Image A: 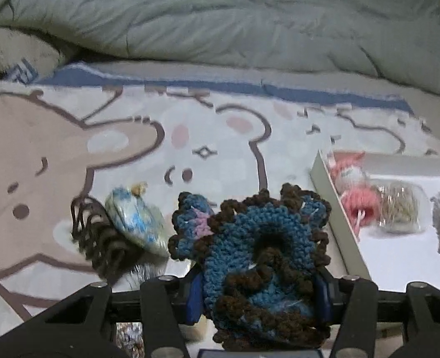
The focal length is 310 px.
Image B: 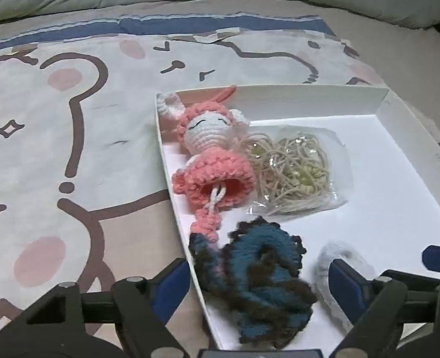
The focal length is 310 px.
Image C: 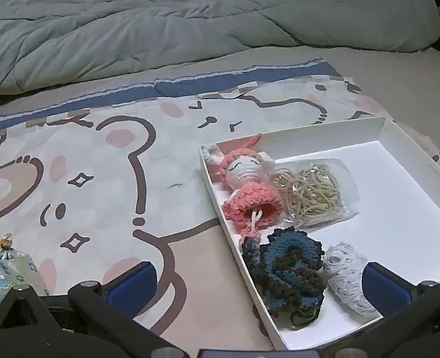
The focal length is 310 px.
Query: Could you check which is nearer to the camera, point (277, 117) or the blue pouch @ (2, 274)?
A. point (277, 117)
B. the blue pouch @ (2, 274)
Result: B. the blue pouch @ (2, 274)
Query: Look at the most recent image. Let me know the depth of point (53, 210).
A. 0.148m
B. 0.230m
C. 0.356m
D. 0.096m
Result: C. 0.356m
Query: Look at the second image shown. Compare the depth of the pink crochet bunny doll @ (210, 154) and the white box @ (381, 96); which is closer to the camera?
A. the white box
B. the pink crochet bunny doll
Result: B. the pink crochet bunny doll
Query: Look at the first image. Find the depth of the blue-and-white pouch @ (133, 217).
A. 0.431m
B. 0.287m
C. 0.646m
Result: B. 0.287m
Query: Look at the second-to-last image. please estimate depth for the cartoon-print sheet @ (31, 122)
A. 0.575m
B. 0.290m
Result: B. 0.290m
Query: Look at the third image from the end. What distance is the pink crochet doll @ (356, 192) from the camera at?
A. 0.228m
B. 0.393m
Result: B. 0.393m
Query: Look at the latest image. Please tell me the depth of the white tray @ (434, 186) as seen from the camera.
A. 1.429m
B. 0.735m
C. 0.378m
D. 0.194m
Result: C. 0.378m
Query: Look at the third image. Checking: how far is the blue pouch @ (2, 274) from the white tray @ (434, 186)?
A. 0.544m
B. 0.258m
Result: A. 0.544m
